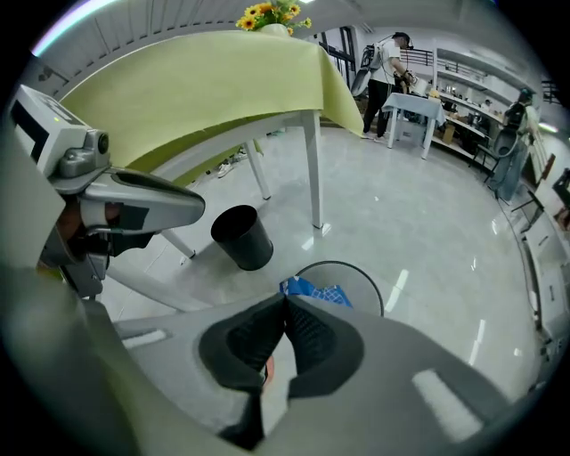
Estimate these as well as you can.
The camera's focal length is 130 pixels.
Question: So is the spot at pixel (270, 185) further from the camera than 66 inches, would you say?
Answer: Nope

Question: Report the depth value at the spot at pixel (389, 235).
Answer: 24.5 inches

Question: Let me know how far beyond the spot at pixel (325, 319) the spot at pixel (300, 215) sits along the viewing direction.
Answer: 31.0 inches

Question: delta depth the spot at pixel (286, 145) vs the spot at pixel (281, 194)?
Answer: 37.9 inches

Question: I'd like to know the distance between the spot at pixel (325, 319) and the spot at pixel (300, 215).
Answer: 31.5 inches

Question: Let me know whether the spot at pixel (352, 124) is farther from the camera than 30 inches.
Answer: Nope

